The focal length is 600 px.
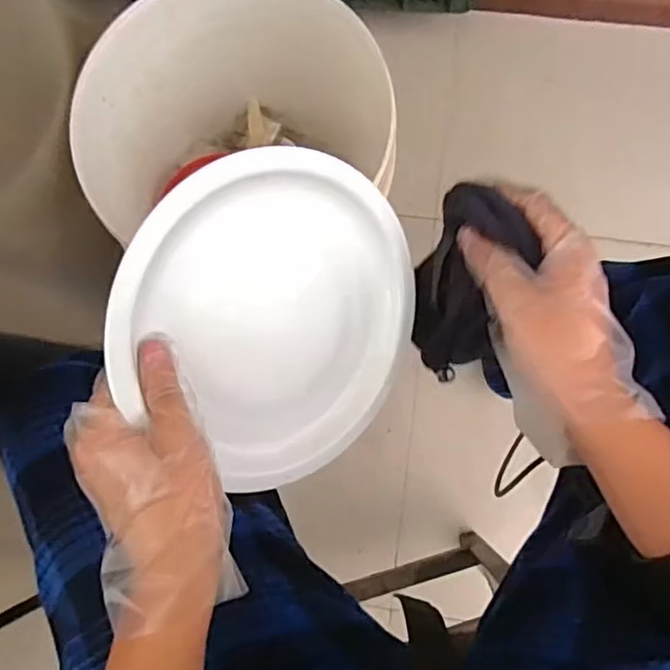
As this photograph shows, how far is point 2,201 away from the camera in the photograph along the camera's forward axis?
1.792ft

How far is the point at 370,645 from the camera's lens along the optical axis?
41.7 centimetres

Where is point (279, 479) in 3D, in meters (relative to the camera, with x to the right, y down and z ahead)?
(-0.031, 0.080, 0.335)

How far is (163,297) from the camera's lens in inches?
10.74

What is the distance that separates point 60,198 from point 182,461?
1.571 ft

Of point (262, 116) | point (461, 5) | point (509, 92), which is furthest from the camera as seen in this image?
point (509, 92)

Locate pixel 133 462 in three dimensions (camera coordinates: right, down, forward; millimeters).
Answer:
(-84, 53, 250)

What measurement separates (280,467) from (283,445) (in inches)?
0.47

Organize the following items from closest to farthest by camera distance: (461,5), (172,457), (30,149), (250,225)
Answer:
(172,457) < (250,225) < (30,149) < (461,5)

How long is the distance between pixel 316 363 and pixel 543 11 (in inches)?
35.27

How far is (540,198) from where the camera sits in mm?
315

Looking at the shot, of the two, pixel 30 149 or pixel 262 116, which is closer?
pixel 30 149

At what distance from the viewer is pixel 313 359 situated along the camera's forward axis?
339 millimetres

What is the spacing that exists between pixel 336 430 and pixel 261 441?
1.86 inches

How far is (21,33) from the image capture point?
1.790ft

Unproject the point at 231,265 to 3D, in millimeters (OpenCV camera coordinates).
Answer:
(-51, -34, 296)

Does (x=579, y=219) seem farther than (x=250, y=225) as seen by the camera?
Yes

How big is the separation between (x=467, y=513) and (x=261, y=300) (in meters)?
0.671

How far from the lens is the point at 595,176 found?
1072mm

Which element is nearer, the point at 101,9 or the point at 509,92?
the point at 101,9

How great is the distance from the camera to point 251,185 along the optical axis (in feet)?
0.933

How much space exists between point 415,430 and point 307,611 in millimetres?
511

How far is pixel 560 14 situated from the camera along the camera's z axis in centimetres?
96.8
